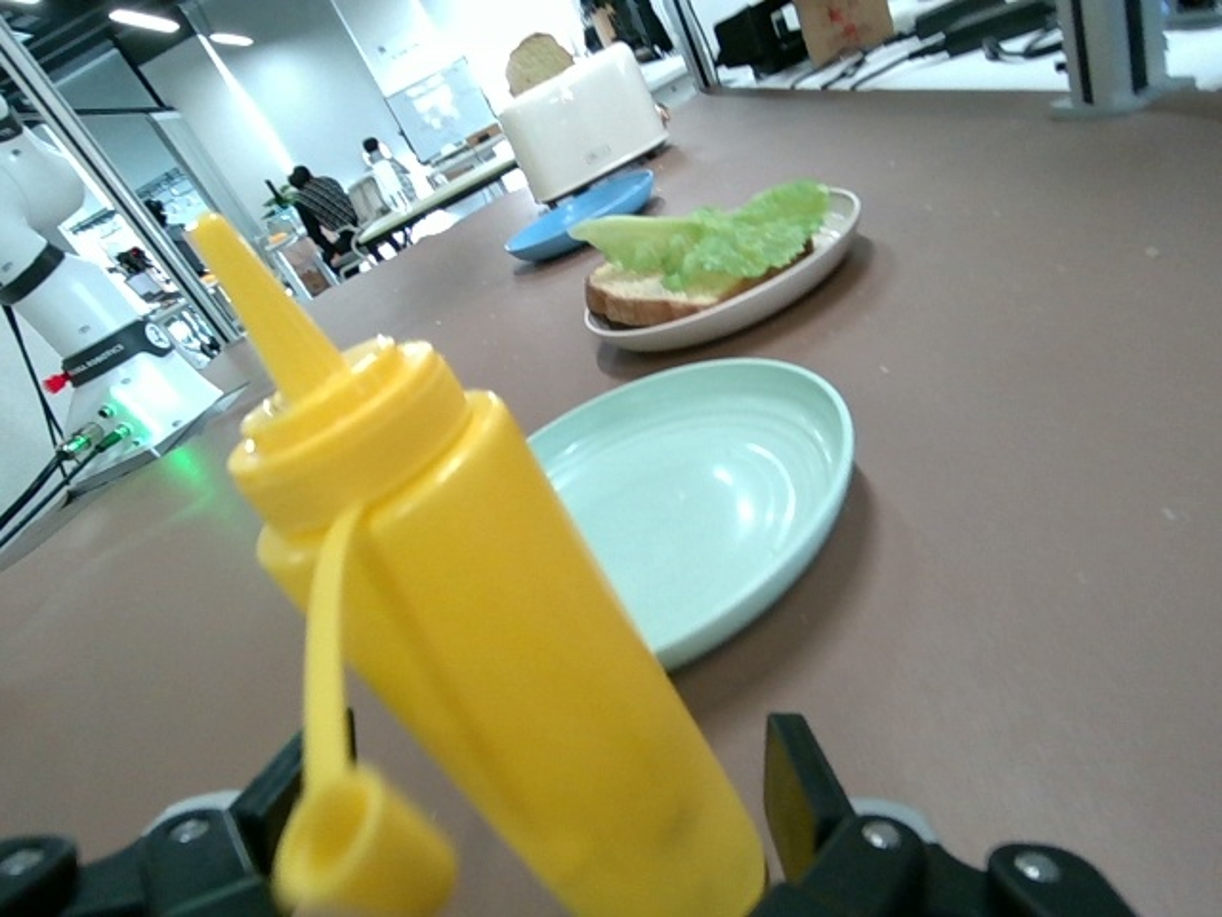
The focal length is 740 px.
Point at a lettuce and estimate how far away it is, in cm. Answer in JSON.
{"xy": [707, 249], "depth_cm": 46.4}
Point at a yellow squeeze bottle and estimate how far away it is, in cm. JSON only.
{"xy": [489, 631], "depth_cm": 11.4}
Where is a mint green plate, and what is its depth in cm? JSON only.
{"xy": [701, 476], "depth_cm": 32.2}
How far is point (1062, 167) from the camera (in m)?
0.442
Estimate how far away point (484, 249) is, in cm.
113.5
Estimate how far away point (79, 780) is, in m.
0.361
